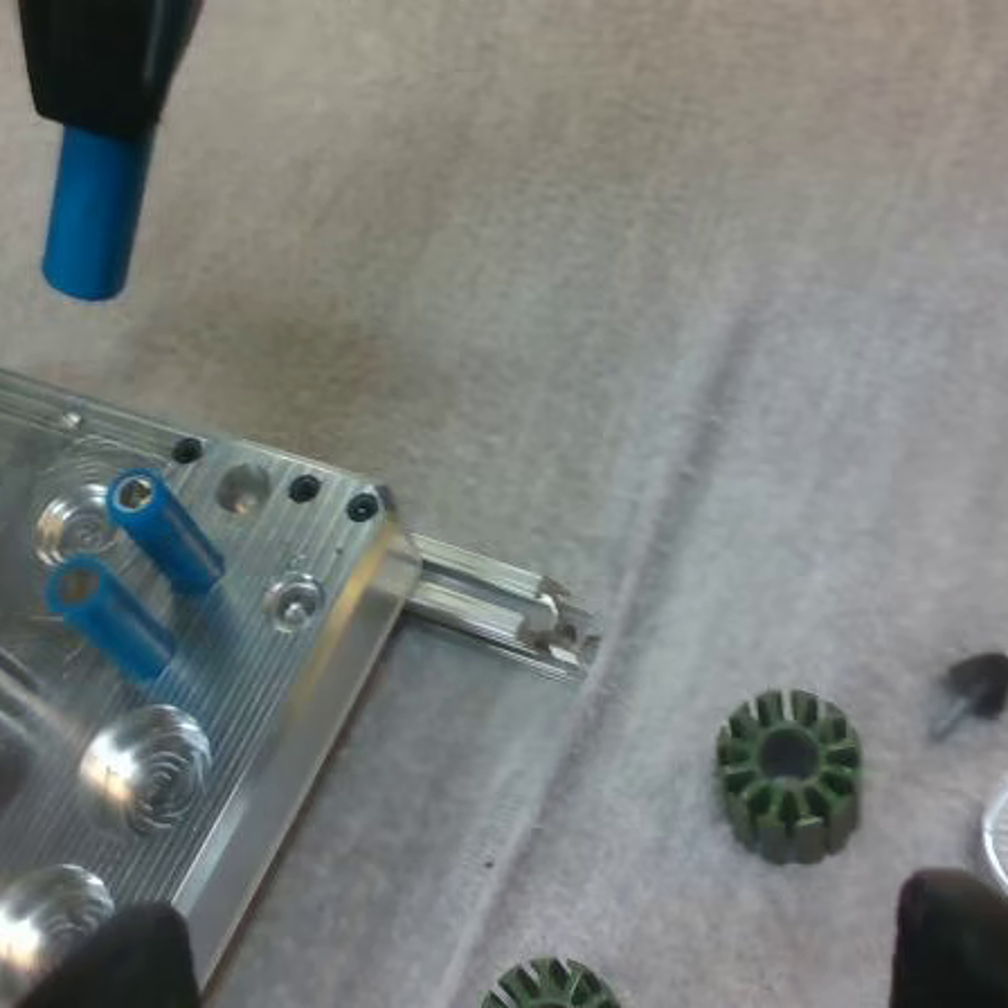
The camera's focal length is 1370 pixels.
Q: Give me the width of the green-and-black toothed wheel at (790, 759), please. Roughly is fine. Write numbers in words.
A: Four centimetres
